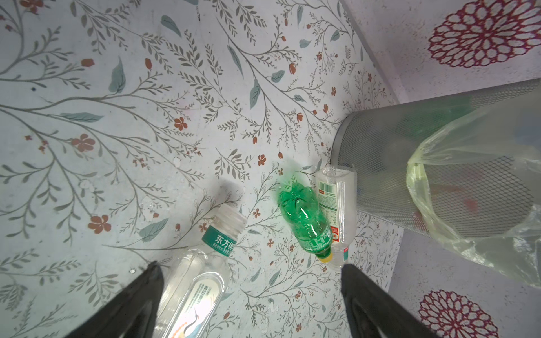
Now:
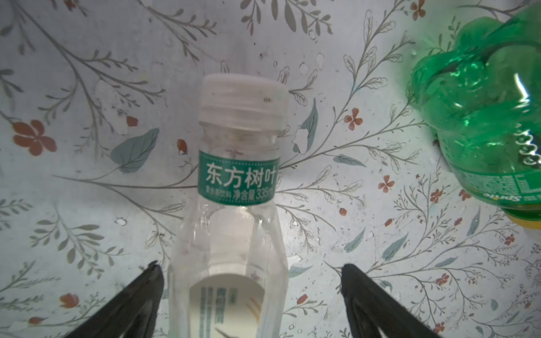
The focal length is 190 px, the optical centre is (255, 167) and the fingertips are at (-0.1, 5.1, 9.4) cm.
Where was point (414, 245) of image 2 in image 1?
[283, 275]
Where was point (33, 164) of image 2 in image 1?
[93, 239]
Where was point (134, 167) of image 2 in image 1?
[150, 238]
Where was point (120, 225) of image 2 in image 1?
[131, 273]
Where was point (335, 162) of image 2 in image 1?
[248, 232]
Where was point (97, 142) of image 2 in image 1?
[134, 225]
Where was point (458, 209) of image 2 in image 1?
[301, 254]
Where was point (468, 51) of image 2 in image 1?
[292, 196]
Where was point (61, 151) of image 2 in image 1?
[112, 231]
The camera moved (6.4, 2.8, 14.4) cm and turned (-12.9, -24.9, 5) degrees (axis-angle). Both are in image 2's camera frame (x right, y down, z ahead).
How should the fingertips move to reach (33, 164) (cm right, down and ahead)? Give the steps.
Match in image 1: (93, 239)
Lens distortion: small
Corrected for the turn = (93, 239) rotated by (12.9, 24.9, -5) degrees = (210, 191)
Disparity in x = 210 - 33 = 177 px
Pixels from centre = 210 - 255 = -45 px
Depth = (focal length · move right - pixels from centre · move ahead) / disparity = (190 · 6.4 - (-45) · 14.4) / 177 = (1216 - (-648)) / 177 = 1864 / 177 = 10.5 cm
Right of the camera = (x - centre x) · depth / focal length = (33 - 255) · 10.5 / 190 = -12.3 cm
Down from the camera = (y - centre y) · depth / focal length = (164 - 167) · 10.5 / 190 = -0.2 cm
Offset = (right, down, depth) - fingertips = (-12.3, -0.2, 10.5) - (-0.1, 5.1, 9.4) = (-12.2, -5.3, 1.1) cm
Between the fingers? no
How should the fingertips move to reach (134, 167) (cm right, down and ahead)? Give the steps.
Match in image 1: (150, 238)
Lens distortion: small
Corrected for the turn = (150, 238) rotated by (12.9, 24.9, -5) degrees = (248, 191)
Disparity in x = 248 - 134 = 114 px
Pixels from centre = 248 - 255 = -7 px
Depth = (focal length · move right - pixels from centre · move ahead) / disparity = (190 · 6.4 - (-7) · 14.4) / 114 = (1216 - (-100.8)) / 114 = 1316.8 / 114 = 11.6 cm
Right of the camera = (x - centre x) · depth / focal length = (134 - 255) · 11.6 / 190 = -7.4 cm
Down from the camera = (y - centre y) · depth / focal length = (167 - 167) · 11.6 / 190 = 0.0 cm
Offset = (right, down, depth) - fingertips = (-7.4, 0.0, 11.6) - (-0.1, 5.1, 9.4) = (-7.3, -5.1, 2.2) cm
Between the fingers? no
